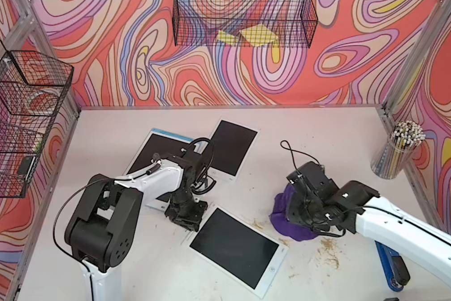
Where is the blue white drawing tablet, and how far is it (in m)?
(167, 144), 1.127 m
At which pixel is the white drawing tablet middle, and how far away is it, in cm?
(230, 142), 113.4 cm
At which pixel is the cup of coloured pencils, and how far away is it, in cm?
(391, 157), 97.0 cm
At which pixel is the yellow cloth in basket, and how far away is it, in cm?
(258, 35), 92.6 cm
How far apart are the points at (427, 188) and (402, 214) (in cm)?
66.4
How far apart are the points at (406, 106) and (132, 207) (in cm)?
106.1
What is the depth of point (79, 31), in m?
1.02
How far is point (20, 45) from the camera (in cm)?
88.2
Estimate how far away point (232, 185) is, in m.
1.02
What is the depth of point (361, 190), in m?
0.58
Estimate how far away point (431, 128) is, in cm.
102.5
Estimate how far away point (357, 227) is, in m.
0.56
